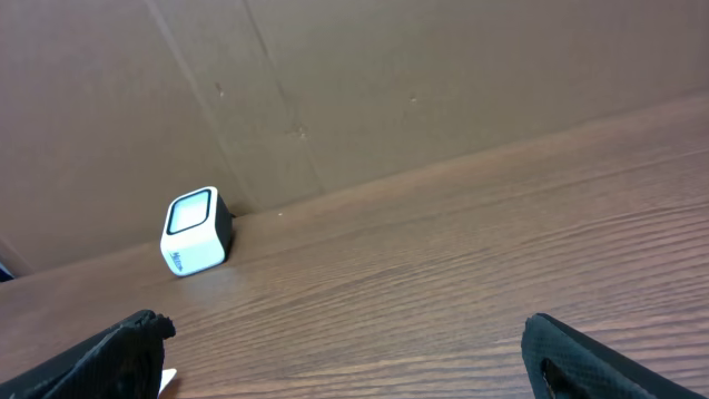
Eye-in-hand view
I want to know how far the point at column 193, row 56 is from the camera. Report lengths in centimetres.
56.9
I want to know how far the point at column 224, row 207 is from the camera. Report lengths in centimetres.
61.3
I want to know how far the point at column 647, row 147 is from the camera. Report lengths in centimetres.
45.4
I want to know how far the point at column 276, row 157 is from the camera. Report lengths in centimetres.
64.5
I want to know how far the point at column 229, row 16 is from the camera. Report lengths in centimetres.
53.6
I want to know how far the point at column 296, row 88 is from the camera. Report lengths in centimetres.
58.2
